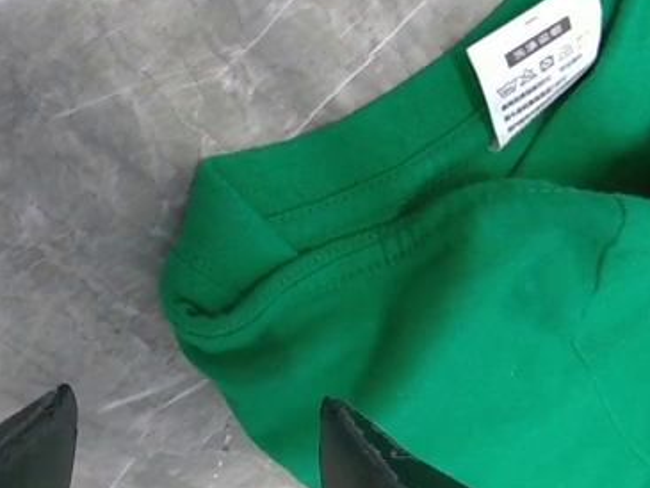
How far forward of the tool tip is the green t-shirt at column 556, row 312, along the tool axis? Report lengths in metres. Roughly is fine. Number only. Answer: 0.04
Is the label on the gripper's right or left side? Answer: right
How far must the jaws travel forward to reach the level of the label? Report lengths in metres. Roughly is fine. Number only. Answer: 0.07
